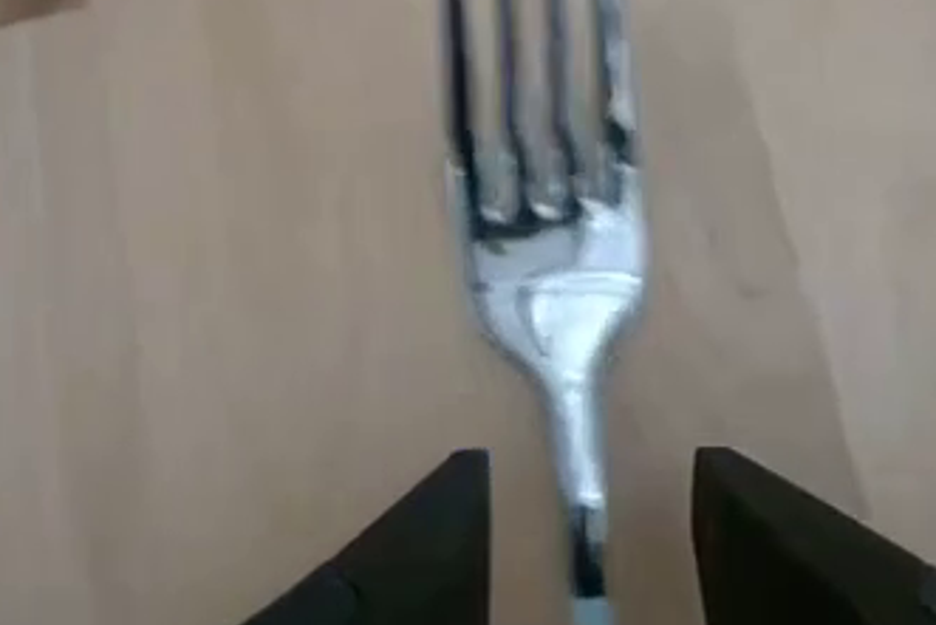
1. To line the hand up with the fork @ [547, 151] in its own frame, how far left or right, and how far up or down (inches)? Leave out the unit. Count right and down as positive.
[-0.2, -1.3]
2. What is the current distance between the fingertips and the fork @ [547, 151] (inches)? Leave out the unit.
2.0
